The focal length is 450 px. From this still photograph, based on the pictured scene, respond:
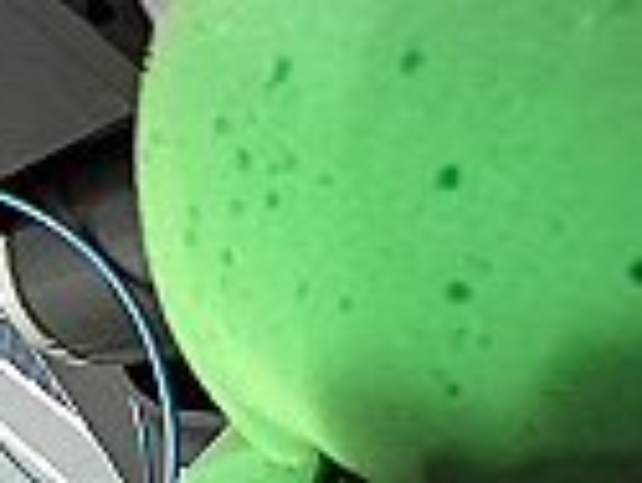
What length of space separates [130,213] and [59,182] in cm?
4.6

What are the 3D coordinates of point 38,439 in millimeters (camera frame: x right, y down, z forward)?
(-563, 394, 860)

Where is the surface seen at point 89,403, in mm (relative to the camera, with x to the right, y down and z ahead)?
(-183, 128, 345)

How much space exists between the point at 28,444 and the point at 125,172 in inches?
36.89

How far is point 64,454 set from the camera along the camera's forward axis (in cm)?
84.9

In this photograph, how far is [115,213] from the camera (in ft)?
0.573

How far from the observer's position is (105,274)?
0.176 m

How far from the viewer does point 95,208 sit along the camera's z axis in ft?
0.585

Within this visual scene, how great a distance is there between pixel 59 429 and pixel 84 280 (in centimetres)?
89.9

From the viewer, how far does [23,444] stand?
0.845 meters

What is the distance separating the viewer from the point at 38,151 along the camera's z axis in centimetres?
15.8

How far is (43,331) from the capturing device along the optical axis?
0.692 ft

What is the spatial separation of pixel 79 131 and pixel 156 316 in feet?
0.259

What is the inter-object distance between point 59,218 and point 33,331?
0.080 m

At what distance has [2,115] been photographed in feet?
0.493

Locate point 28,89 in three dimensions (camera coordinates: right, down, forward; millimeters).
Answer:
(-94, -49, 140)

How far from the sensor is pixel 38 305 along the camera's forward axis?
204 mm

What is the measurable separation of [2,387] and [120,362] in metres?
0.950
